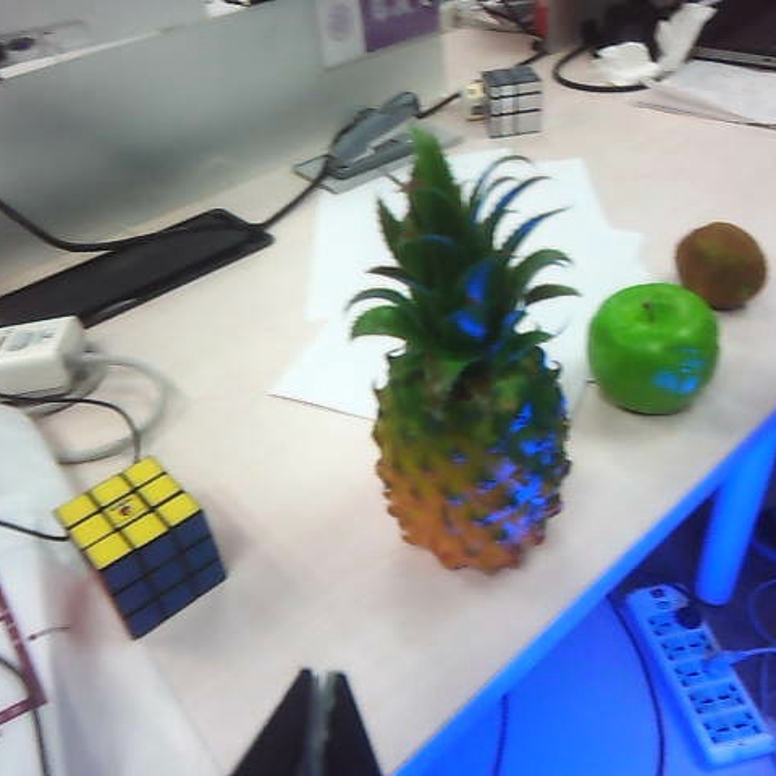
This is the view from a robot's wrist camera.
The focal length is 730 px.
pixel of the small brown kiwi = x=720, y=267
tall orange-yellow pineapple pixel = x=472, y=434
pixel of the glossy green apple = x=653, y=346
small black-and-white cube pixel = x=513, y=101
